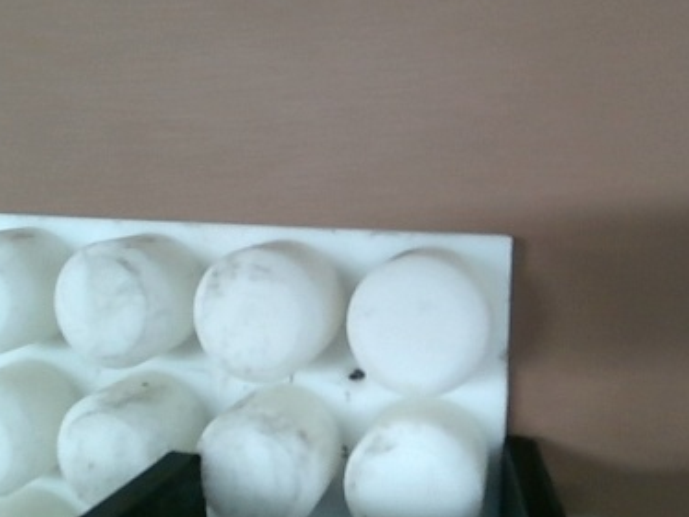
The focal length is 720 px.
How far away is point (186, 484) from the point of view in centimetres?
14.6

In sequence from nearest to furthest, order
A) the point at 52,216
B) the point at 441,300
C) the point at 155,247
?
the point at 441,300, the point at 155,247, the point at 52,216

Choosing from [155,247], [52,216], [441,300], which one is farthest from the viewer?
[52,216]

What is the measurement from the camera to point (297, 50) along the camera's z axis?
0.158 metres

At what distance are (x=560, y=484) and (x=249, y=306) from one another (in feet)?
0.253

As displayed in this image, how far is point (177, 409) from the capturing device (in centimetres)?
16.0

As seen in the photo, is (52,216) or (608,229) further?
(52,216)

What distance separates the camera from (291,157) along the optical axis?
162mm

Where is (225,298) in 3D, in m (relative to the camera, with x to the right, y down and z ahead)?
(-0.023, 0.008, 0.144)

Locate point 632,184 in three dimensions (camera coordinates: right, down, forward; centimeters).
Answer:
(5.9, -1.5, 14.2)

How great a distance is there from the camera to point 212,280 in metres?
0.146

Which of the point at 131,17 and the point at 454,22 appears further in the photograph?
the point at 131,17

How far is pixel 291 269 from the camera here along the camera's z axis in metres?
0.143

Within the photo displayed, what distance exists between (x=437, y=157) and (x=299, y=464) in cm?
6.9

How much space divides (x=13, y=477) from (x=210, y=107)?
9.4 centimetres

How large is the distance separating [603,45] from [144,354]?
116 millimetres

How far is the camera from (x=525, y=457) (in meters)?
0.142

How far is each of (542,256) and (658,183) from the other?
0.092 feet

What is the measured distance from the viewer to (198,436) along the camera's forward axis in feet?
0.536

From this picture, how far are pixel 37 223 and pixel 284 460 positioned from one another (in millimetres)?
84

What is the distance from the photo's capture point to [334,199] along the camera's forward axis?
0.160 metres

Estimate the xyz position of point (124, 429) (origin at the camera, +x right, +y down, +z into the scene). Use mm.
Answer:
(-45, 35, 154)
